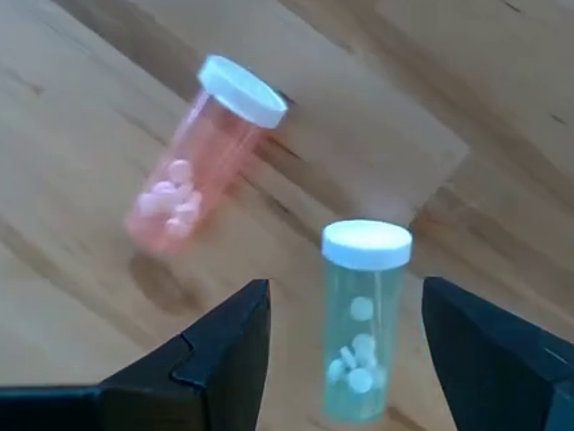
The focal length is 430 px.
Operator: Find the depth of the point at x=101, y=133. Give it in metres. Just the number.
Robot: 0.162
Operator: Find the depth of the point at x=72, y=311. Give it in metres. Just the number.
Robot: 0.184
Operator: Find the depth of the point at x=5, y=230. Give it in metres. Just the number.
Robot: 0.185
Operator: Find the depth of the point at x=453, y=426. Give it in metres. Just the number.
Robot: 0.148
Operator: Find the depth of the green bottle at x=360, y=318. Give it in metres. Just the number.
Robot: 0.141
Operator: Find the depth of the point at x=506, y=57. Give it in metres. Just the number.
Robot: 0.120
